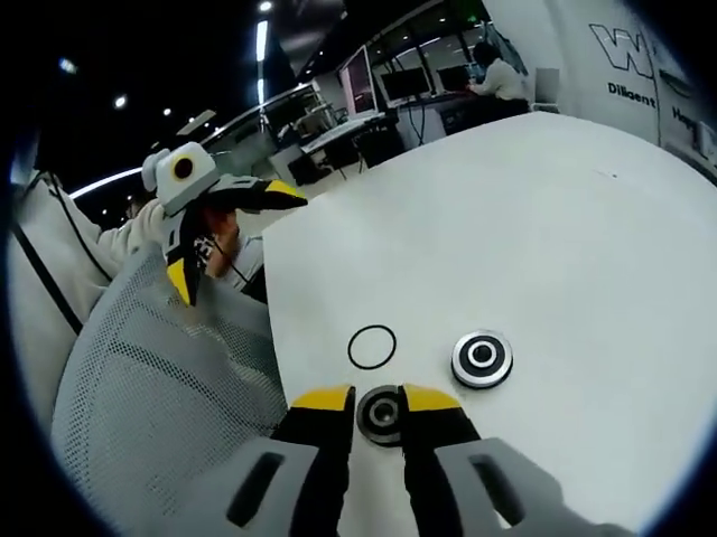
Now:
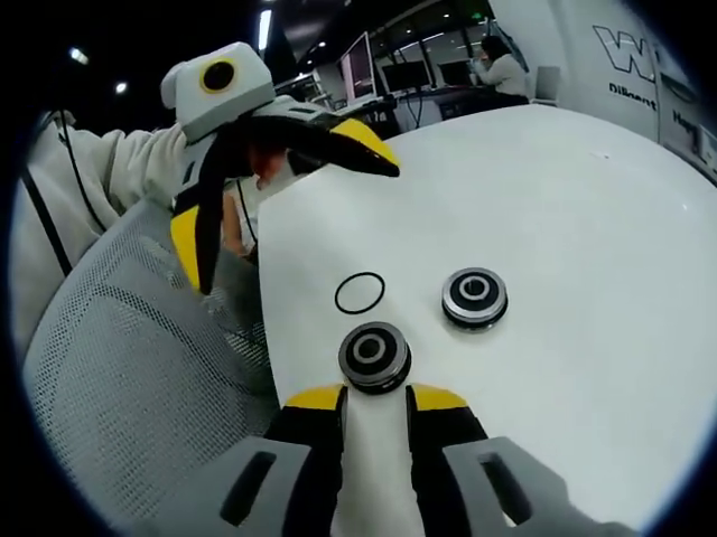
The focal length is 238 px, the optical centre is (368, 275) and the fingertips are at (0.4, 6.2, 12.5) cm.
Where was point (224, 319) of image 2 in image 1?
[238, 365]
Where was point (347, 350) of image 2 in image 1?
[364, 412]
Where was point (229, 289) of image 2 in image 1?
[239, 334]
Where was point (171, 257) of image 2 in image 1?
[179, 306]
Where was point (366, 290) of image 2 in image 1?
[378, 345]
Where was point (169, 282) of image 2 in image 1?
[179, 331]
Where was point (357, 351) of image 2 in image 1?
[373, 414]
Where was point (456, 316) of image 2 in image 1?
[465, 381]
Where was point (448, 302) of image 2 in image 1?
[457, 368]
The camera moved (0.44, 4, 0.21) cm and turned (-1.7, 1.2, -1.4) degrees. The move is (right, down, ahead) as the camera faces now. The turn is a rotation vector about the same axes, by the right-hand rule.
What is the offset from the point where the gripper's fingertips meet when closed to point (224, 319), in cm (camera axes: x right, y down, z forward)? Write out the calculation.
In image 1: (238, 365)
Lens distortion: too large to triangulate
Depth: about 20.5 cm
Right of the camera: about -14.5 cm
Down from the camera: about 4.5 cm
From the fingertips = (right, down, depth) - fingertips = (-14.5, 4.5, 20.5) - (0.4, 6.2, 12.5) = (-14.9, -1.7, 8.0) cm
Between the fingers? no
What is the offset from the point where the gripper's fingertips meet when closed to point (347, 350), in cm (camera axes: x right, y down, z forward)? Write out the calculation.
In image 1: (364, 412)
Lens distortion: too large to triangulate
Depth: about 13.6 cm
Right of the camera: about -1.2 cm
Down from the camera: about 4.5 cm
From the fingertips = (right, down, depth) - fingertips = (-1.2, 4.5, 13.6) - (0.4, 6.2, 12.5) = (-1.6, -1.7, 1.1) cm
Between the fingers? maybe
